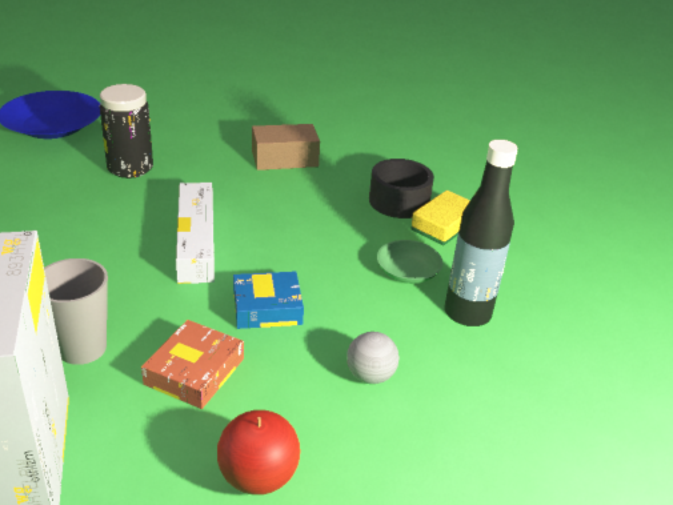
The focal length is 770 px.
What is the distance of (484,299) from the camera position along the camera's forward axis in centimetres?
91.6

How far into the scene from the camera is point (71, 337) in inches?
32.16

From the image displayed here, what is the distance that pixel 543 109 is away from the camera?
4.767 ft

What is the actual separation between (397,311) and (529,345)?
0.16 metres

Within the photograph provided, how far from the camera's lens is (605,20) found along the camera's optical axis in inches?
74.61

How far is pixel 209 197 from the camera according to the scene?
106.3 cm

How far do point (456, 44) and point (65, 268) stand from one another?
1128mm

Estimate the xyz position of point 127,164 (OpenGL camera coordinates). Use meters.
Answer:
(-0.309, 0.130, -1.142)

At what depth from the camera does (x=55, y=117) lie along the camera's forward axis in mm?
1293

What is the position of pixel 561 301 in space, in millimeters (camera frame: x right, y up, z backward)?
(288, -63, -990)

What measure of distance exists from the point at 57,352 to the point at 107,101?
0.46m

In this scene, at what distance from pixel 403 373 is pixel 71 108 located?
790 mm

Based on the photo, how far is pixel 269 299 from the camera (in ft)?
3.00

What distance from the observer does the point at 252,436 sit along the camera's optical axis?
0.69 metres
